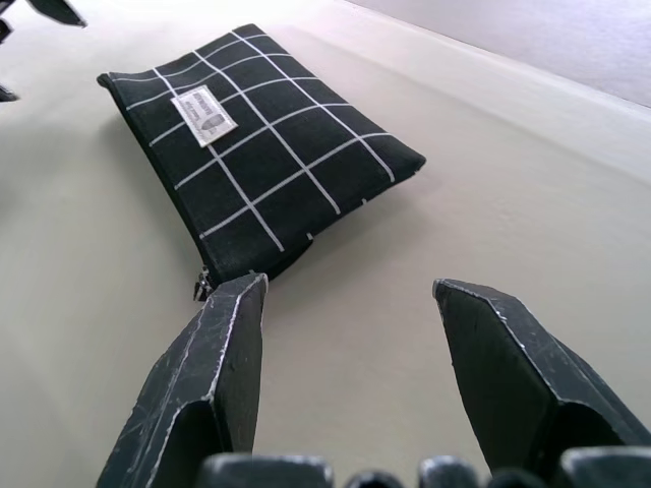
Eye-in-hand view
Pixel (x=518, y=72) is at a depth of 25.3 cm.
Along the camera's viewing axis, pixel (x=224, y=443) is 6.0 cm out.
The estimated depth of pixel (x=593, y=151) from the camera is 21.6 cm.
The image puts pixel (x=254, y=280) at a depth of 8.7 cm.
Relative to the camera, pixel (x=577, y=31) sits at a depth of 26.4 cm.
